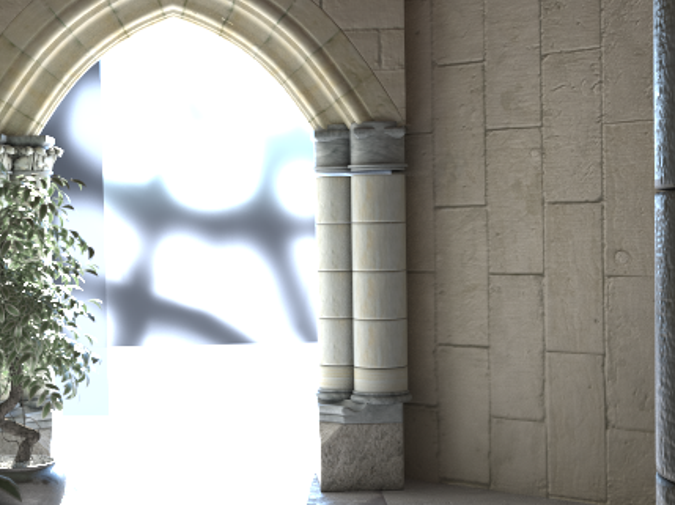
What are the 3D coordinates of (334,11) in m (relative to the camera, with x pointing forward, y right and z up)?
(6.64, -0.02, 1.14)

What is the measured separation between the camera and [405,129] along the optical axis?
21.8ft

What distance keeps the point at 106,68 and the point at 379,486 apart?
3.27 meters

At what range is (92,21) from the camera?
6.68 meters

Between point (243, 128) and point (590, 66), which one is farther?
point (243, 128)

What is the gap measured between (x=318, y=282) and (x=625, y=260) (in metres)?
1.54

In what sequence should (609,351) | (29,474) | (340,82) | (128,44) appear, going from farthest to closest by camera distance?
(128,44) > (340,82) > (609,351) > (29,474)

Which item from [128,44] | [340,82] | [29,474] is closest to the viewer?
[29,474]

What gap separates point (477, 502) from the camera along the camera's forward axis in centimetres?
635

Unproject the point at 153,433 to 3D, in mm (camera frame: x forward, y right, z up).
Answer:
(8678, -1156, -1135)

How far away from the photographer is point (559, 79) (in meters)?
6.36

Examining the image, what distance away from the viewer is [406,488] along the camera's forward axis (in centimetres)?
672

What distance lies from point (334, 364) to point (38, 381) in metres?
1.82

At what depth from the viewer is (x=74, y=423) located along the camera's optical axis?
9.16 metres

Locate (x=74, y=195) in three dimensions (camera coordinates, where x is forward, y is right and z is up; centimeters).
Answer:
(843, -160, 34)

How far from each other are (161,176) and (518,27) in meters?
2.80

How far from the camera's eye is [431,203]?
6843 mm

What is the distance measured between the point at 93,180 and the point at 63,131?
0.34 meters

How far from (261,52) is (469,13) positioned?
101 centimetres

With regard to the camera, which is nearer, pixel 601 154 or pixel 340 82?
pixel 601 154

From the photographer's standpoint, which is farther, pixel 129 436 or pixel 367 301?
pixel 129 436

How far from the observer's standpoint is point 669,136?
1100 millimetres

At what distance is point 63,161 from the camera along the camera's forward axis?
842 centimetres
